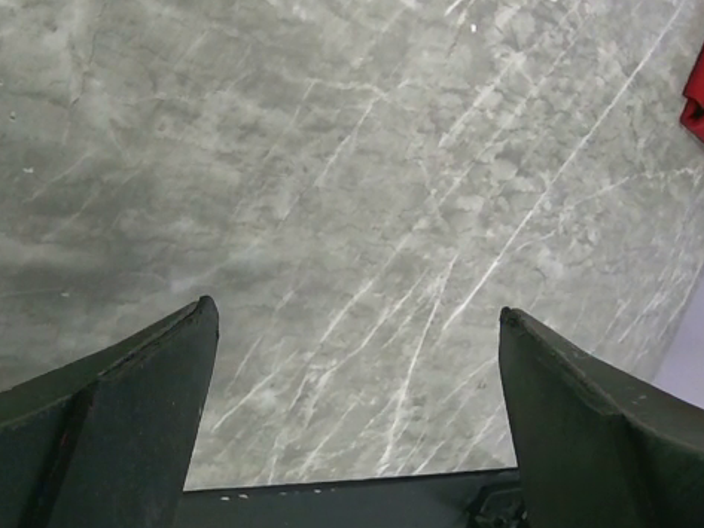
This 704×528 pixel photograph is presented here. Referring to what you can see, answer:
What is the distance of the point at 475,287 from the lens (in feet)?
1.203

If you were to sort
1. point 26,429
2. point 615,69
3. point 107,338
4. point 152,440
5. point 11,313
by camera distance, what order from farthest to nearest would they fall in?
1. point 615,69
2. point 107,338
3. point 11,313
4. point 152,440
5. point 26,429

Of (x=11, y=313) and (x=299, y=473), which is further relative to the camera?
(x=299, y=473)

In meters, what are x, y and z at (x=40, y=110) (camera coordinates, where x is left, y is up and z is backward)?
(0.093, 0.046, -0.176)

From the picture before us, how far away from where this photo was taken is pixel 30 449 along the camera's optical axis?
0.242 feet

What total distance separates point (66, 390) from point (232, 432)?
195 mm

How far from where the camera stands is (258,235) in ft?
0.801

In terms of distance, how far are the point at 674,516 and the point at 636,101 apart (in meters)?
0.432

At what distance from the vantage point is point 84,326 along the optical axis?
20.9cm

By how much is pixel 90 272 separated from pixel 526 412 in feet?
0.504

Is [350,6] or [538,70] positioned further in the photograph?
[538,70]

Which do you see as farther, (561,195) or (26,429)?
(561,195)

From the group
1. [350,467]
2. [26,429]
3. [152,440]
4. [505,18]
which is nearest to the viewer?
[26,429]

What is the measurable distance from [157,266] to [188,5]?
3.65 inches

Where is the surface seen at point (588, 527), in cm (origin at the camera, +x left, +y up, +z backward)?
(-3.5, -3.9, -8.4)

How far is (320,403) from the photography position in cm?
30.9

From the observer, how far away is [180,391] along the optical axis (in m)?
0.125

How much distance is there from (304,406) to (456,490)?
20.4cm

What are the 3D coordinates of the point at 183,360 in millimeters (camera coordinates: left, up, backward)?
(36, -21, -127)

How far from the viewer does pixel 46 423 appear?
77mm

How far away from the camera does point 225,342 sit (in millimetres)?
253

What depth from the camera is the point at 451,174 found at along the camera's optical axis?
12.29 inches

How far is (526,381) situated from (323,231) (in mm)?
159
